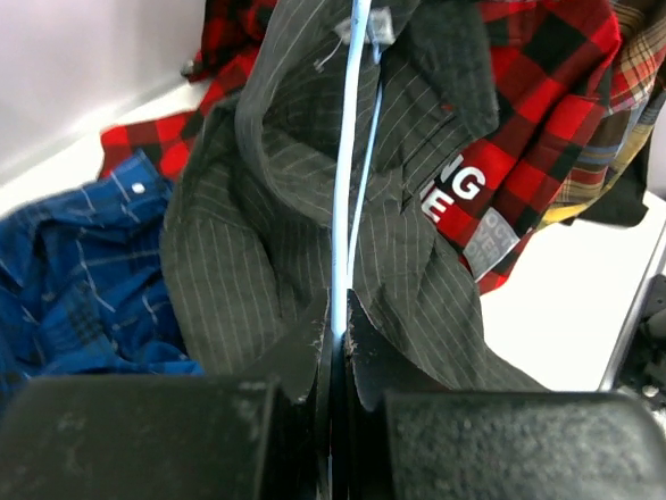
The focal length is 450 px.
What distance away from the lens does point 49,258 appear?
1.425 feet

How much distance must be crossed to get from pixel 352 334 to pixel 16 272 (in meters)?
0.460

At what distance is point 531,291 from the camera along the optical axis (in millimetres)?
575

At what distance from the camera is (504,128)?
1.338 ft

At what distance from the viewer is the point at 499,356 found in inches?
20.43

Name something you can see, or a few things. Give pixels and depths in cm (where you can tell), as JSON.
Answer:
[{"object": "shirt", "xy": [260, 232], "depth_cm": 38.6}, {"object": "hanger", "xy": [344, 198]}]

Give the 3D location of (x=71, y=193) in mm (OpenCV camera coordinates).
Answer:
(-313, -67, 525)

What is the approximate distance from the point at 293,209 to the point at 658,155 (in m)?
0.705

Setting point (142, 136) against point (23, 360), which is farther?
point (142, 136)

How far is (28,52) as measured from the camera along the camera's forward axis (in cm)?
50.0

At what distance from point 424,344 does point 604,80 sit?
11.18 inches

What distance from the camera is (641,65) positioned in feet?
1.277

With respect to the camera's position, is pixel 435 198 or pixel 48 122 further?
pixel 48 122

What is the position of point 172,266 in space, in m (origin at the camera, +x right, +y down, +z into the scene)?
(-0.131, 0.013, 0.360)

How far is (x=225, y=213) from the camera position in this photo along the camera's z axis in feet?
1.191

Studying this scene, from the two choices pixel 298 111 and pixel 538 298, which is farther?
pixel 538 298

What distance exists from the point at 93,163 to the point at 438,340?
484mm

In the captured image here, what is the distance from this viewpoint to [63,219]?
17.21 inches
